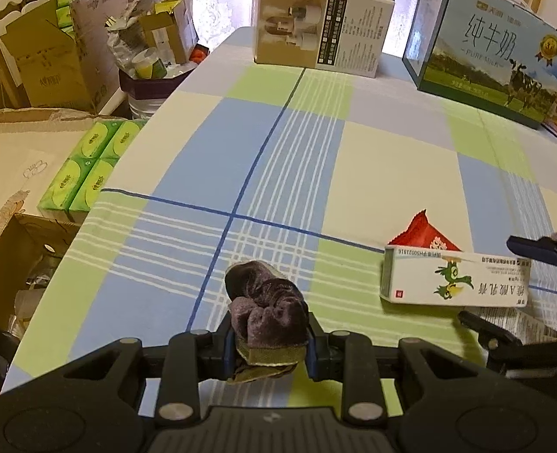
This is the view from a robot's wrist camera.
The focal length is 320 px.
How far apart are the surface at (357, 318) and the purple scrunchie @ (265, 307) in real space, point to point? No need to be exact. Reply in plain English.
distance from the surface at (357, 318) to the purple scrunchie @ (265, 307) is roughly 113 millimetres
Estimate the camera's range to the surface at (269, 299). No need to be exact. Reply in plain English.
The distance between the lens and the surface at (269, 299) is 134 millimetres.
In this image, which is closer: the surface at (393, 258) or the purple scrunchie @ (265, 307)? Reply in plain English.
Out of the surface at (393, 258) and the purple scrunchie @ (265, 307), closest to the camera is the purple scrunchie @ (265, 307).
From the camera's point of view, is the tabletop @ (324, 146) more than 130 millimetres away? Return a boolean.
true
